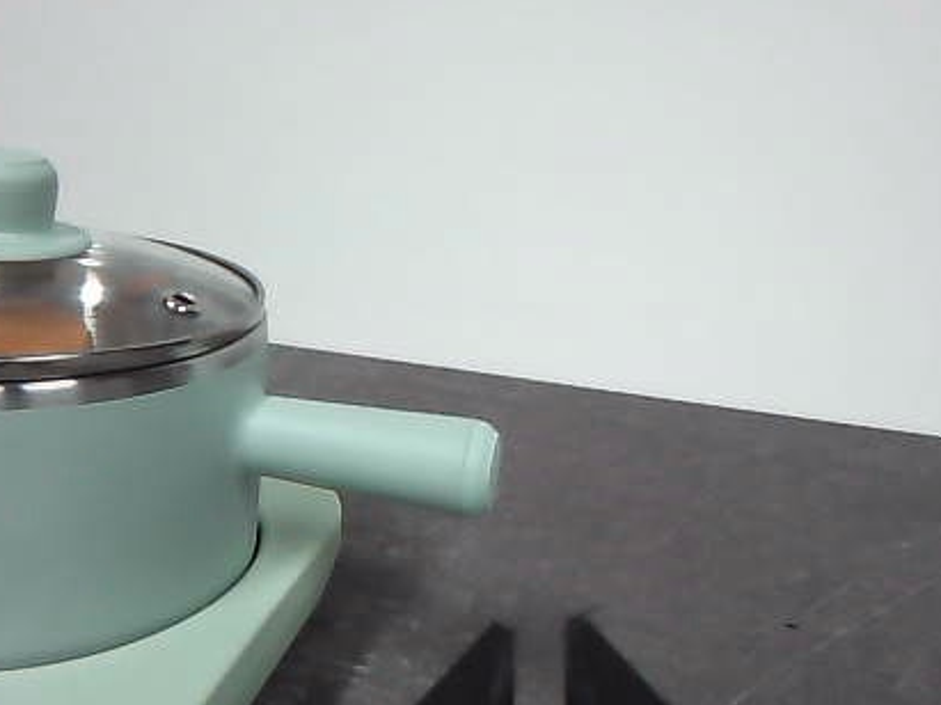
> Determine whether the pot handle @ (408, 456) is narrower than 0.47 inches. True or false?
false
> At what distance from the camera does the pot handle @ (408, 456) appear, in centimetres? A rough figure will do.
I'd estimate 32 centimetres.
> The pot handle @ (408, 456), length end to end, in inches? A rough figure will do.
Roughly 3 inches at its longest.
